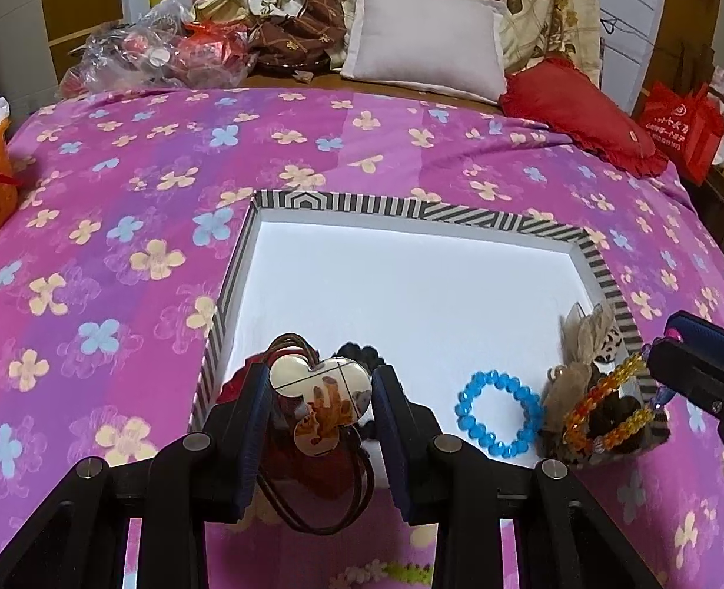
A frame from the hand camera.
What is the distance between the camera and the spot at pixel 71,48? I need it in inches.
Depth: 27.2 in.
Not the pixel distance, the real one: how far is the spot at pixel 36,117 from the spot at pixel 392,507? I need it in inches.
My estimate is 31.6 in.
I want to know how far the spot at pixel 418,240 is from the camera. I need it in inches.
Its depth is about 12.7 in.
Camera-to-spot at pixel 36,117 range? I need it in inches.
Somewhere near 16.1 in.
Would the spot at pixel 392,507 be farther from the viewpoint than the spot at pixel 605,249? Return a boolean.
False
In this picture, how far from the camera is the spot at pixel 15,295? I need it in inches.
The depth is 8.5 in.
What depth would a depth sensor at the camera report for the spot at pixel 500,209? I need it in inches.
About 15.1 in from the camera.
